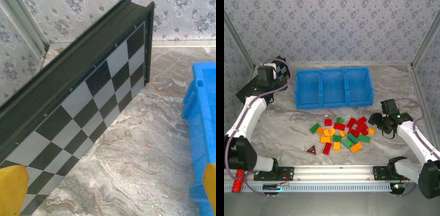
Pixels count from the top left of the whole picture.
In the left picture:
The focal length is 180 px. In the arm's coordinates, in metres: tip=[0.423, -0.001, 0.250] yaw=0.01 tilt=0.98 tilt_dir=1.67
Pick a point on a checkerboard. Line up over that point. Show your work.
Checkerboard: at (83, 108)
Where the gripper would land: (132, 198)
Offset right in the picture: about -0.057 m
Offset up in the picture: about 0.105 m
Picture right, in the arm's axes = (cos(yaw), sin(yaw)) = (cos(0.01), sin(0.01)) = (1.000, 0.010)
Picture up, in the arm's axes = (-sin(yaw), cos(yaw)) = (-0.010, 1.000)
Move = offset right * picture right + offset up * picture up = -0.057 * (1.000, 0.010) + 0.105 * (-0.010, 1.000) = (-0.058, 0.104) m
Target = tip + move = (0.423, -0.001) + (-0.058, 0.104) = (0.365, 0.103) m
Distance to move = sqrt((-0.058)^2 + 0.104^2) = 0.119 m
Lined up before moving (within 0.02 m)? 0.119 >= 0.02, so no
